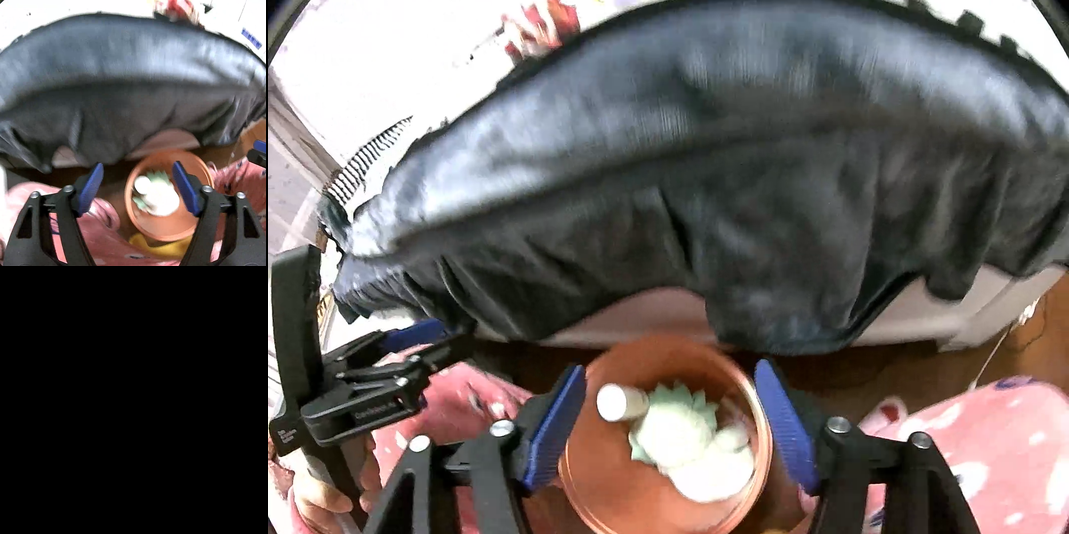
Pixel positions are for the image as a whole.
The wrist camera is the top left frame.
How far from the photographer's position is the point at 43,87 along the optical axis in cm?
8.9

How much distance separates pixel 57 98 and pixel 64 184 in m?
0.543

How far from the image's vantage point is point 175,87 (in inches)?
4.80

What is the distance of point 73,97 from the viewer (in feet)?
0.355

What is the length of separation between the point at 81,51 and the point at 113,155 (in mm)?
171

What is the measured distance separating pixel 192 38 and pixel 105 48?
0.316 ft

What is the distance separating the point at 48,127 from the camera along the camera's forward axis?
13.3cm

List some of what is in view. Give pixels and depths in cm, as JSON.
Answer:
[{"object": "orange round bin", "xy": [170, 231], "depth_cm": 25.4}, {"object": "dark grey blanket", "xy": [127, 92], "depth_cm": 11.8}]

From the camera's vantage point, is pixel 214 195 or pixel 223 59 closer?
pixel 214 195

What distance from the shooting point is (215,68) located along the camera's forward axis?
11.0 cm

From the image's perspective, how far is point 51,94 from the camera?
9.8cm

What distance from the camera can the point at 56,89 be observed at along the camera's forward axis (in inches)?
3.78

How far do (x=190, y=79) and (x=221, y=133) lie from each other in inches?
6.82

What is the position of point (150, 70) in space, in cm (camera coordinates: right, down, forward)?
(1.6, -5.6, 10.2)

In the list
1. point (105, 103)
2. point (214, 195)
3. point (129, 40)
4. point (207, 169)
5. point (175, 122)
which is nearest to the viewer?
point (214, 195)

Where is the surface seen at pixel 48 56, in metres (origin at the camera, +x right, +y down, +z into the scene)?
(-0.079, -0.070, 0.081)

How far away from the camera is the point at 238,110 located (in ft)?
0.587

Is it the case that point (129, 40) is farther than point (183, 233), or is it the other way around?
point (183, 233)
